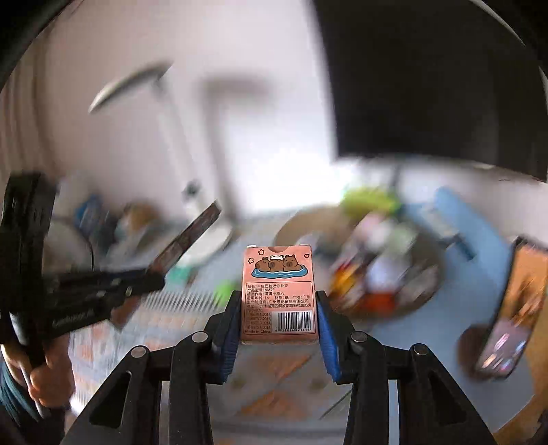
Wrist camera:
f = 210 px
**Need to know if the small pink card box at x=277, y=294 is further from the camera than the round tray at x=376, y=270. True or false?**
False.

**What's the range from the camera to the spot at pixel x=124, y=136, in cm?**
Maybe 46.7 cm.

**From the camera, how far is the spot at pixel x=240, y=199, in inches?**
The spot at pixel x=240, y=199 sits about 23.2 in away.

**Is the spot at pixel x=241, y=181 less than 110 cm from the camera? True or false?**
True.

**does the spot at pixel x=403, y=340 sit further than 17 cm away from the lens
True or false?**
True.

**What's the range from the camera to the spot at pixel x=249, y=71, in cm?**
That's 38.2 cm.

